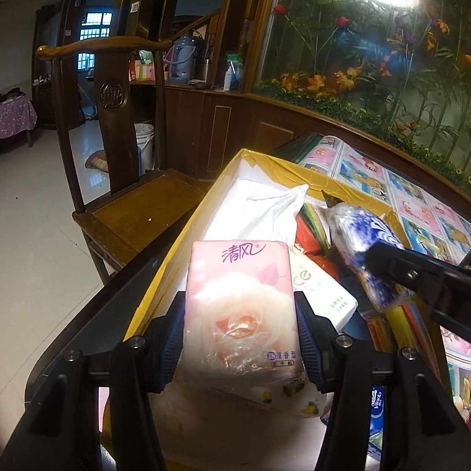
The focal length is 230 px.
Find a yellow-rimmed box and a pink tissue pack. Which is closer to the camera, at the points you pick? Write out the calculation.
Yellow-rimmed box: at (181, 241), depth ≈ 15.2 cm
Pink tissue pack: at (241, 313), depth ≈ 10.1 cm
Comparison: 10.1 < 15.2
Closer to the camera: pink tissue pack
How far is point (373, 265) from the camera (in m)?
0.125
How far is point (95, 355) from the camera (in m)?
0.068
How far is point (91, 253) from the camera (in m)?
0.697
